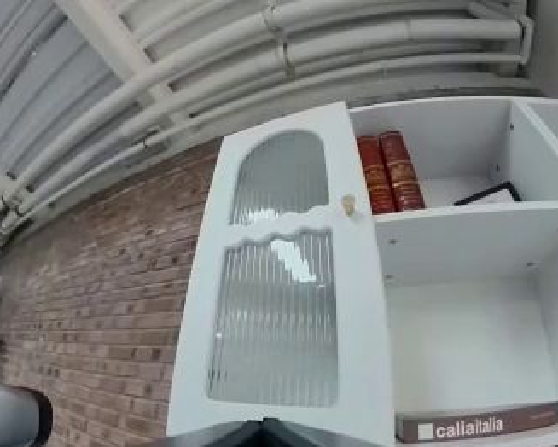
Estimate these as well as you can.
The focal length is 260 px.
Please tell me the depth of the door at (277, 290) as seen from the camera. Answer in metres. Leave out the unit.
0.351
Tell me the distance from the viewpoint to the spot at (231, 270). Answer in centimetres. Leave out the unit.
40.1
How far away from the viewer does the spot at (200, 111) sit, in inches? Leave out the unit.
50.7
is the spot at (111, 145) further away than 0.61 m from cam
yes
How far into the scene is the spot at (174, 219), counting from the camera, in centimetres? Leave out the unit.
108.7
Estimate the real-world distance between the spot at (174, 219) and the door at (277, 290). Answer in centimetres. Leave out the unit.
87.0
